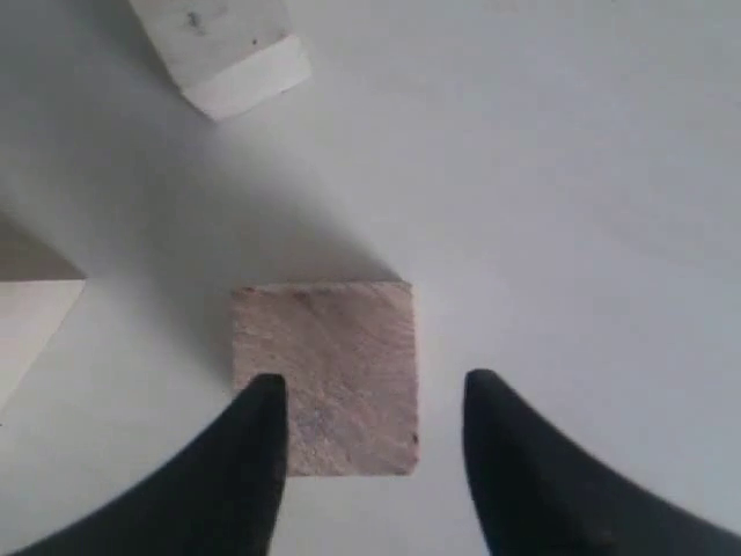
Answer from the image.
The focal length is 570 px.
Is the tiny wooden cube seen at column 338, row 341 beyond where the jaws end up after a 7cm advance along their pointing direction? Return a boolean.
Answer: False
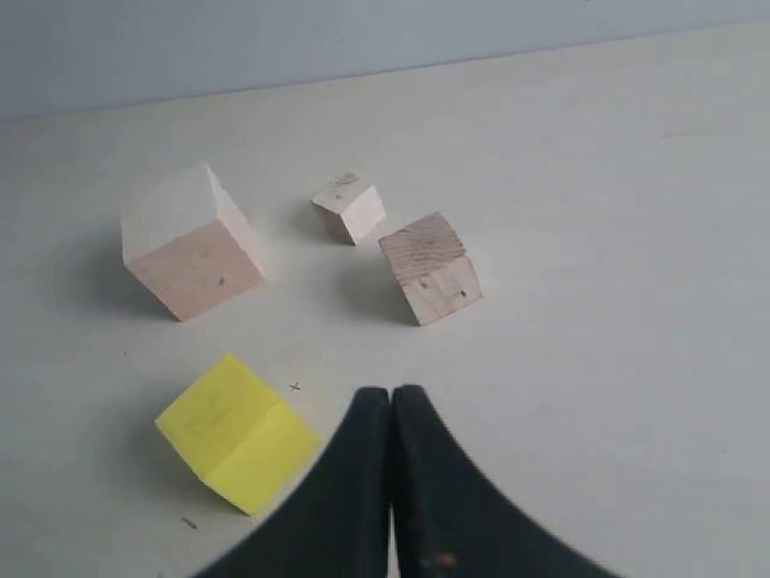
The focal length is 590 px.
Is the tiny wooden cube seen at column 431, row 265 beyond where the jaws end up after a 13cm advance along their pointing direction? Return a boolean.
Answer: True
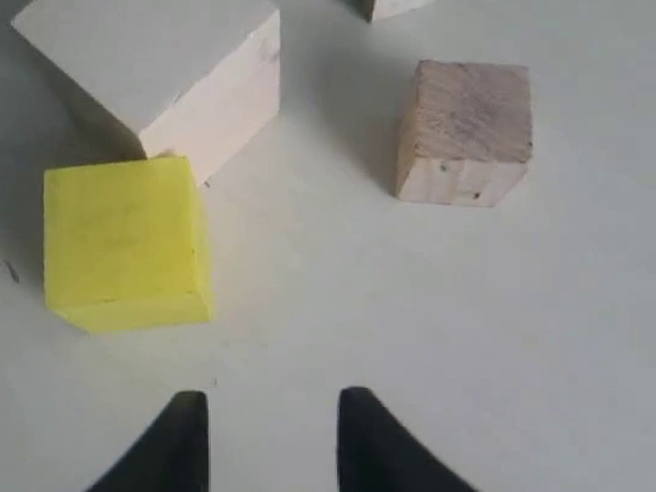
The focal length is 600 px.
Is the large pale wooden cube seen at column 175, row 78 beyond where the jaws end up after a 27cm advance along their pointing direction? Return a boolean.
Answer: False
